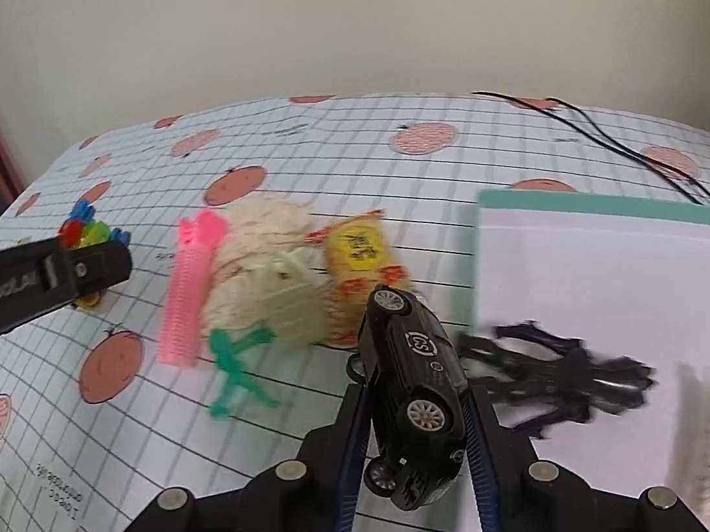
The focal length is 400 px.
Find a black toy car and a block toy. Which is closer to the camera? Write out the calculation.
Black toy car: pixel (416, 391), depth ≈ 10.0 cm
Block toy: pixel (86, 230), depth ≈ 12.9 cm
Depths: 10.0 < 12.9
Closer: black toy car
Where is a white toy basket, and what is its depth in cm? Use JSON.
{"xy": [291, 307], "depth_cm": 20.5}
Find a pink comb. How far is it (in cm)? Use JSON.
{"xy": [184, 300], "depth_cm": 22.1}
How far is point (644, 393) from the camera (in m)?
0.165
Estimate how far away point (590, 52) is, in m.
0.401
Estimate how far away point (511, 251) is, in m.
0.262
